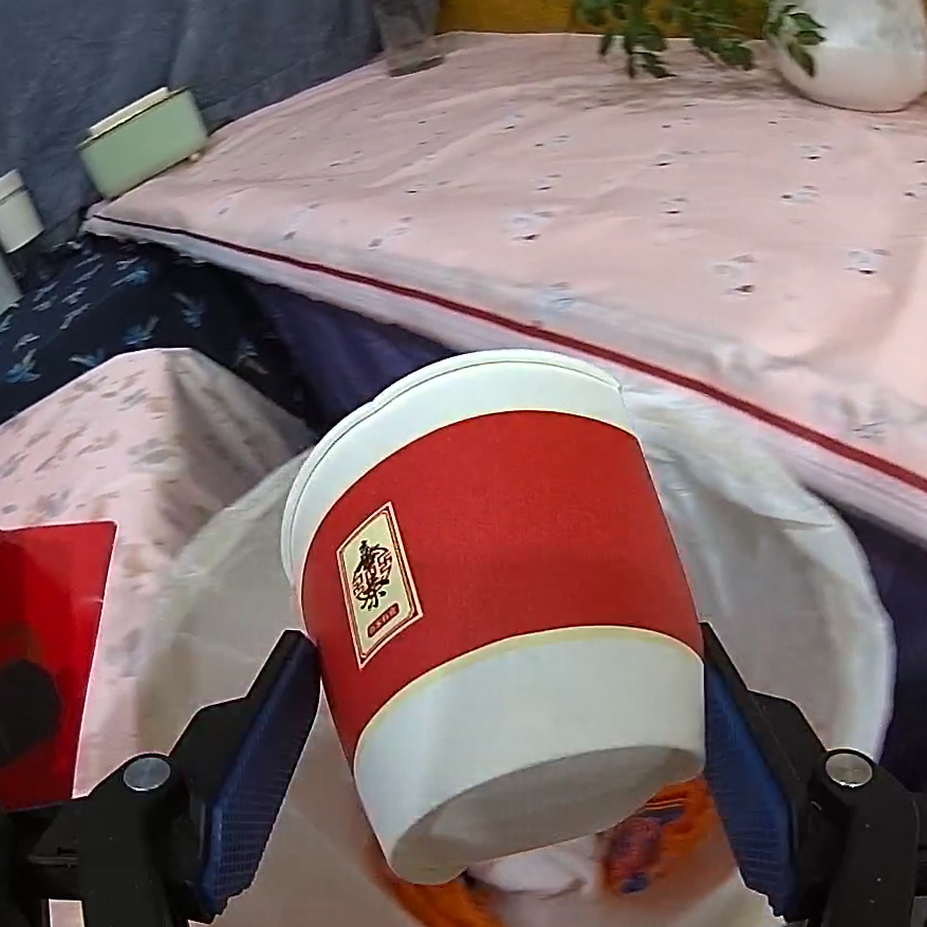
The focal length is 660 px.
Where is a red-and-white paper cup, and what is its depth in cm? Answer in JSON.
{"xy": [494, 604], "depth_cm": 9.0}
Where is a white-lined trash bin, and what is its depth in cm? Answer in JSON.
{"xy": [790, 508], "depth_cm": 20.0}
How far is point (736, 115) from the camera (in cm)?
45.2
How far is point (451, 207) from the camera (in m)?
0.38
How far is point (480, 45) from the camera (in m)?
0.97
